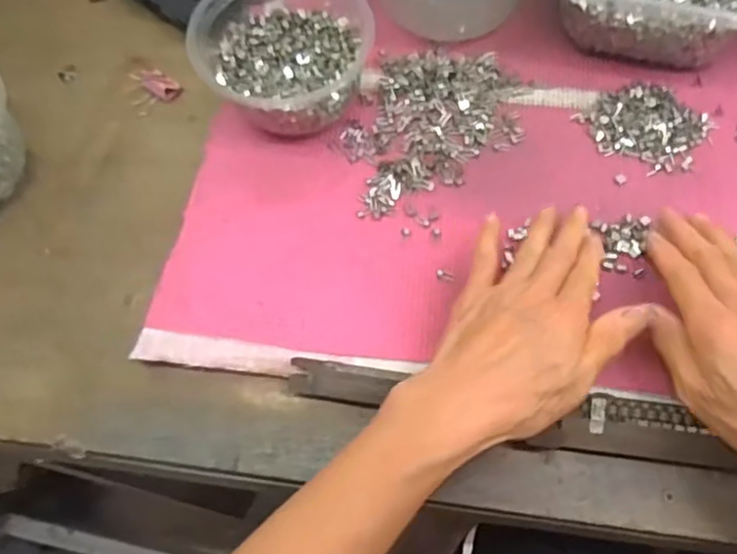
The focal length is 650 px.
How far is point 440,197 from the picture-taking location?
43.9cm

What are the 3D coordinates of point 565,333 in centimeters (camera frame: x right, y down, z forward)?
(10.5, 3.0, 33.4)

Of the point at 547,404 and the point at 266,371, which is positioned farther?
the point at 266,371

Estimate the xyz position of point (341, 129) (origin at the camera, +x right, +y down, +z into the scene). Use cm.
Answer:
(-1.7, -10.4, 47.0)

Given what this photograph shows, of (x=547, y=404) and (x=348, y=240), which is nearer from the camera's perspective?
(x=547, y=404)

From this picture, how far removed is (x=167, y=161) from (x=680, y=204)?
0.359m

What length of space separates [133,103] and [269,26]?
117 mm

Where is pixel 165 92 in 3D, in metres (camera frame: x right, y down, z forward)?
(-0.143, -0.133, 0.501)

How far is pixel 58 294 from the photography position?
0.447m

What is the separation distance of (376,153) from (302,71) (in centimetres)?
7.9

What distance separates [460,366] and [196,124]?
291 mm

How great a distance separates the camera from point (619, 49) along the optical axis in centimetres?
45.8

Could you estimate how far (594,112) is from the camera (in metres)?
0.451

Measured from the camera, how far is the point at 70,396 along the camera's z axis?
420 mm

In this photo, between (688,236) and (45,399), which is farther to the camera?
(45,399)

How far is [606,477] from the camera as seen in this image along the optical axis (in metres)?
0.364

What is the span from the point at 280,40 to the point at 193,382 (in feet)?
0.796

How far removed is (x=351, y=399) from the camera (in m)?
0.387

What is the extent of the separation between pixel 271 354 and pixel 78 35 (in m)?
0.315

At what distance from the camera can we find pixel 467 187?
17.38 inches

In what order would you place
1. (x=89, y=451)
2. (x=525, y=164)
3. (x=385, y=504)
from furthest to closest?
1. (x=525, y=164)
2. (x=89, y=451)
3. (x=385, y=504)

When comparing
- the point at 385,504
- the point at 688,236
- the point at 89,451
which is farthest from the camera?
the point at 89,451

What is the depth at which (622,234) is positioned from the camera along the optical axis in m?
0.410
